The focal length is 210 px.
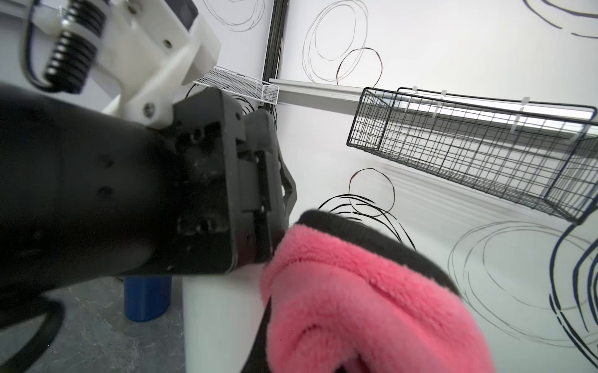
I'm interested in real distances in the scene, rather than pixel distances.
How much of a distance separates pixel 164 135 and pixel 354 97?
0.49 m

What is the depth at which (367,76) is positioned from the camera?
50.7cm

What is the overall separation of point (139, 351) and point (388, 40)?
697 mm

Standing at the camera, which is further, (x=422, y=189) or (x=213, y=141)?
(x=422, y=189)

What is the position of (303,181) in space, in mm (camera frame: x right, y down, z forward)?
(34, -12, 673)

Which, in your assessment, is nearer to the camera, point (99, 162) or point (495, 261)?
point (99, 162)

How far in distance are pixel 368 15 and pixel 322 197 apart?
443 millimetres

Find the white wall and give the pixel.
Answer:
[220, 317]

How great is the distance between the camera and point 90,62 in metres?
0.07

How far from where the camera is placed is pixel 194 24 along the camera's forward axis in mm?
105

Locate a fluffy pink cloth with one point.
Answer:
(356, 307)

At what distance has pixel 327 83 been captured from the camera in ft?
1.91

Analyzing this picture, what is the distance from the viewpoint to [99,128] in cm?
6.3

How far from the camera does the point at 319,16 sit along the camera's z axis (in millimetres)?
585

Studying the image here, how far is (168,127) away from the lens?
0.09 meters

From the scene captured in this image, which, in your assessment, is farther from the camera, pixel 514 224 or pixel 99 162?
pixel 514 224

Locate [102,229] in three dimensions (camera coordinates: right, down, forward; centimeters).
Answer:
(-5.6, 1.2, 6.1)

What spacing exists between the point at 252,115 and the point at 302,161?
573 mm

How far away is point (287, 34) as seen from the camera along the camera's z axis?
2.190 feet
